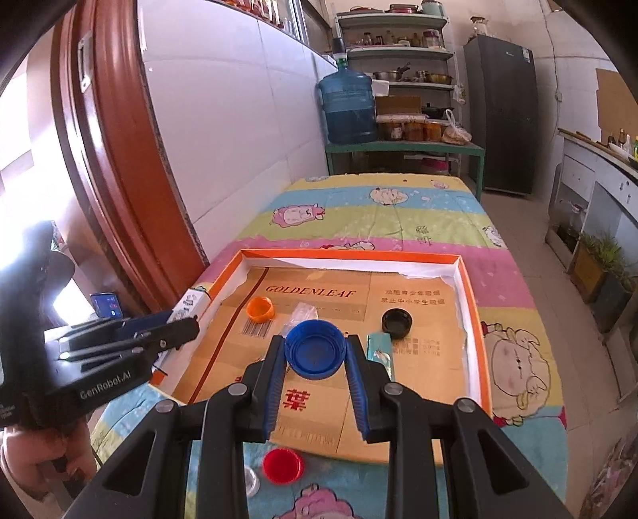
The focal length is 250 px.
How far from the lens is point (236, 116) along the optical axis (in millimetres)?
429

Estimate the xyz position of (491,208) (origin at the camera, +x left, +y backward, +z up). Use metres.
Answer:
(-1.322, -1.455, 0.531)

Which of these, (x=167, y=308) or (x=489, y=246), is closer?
(x=489, y=246)

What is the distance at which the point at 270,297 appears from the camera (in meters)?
0.301

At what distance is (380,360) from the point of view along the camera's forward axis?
7.77 inches

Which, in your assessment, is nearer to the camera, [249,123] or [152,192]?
[152,192]

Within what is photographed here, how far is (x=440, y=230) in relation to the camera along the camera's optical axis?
0.368m

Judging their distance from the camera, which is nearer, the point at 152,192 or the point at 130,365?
the point at 130,365

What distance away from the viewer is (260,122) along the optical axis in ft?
1.726

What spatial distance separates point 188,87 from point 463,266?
50.3cm

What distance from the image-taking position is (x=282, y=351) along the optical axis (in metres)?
0.106

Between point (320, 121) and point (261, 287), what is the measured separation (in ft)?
3.441

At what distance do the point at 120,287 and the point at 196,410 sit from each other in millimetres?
539

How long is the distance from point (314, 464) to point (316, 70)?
1.423 meters

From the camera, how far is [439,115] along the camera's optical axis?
5.362ft

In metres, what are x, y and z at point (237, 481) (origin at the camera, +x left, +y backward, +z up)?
(0.019, -0.040, -0.047)

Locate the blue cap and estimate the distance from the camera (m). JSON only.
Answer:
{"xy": [316, 349], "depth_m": 0.120}

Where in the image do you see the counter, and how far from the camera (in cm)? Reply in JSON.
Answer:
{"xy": [399, 208], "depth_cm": 44.9}

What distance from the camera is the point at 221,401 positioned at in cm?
6.7
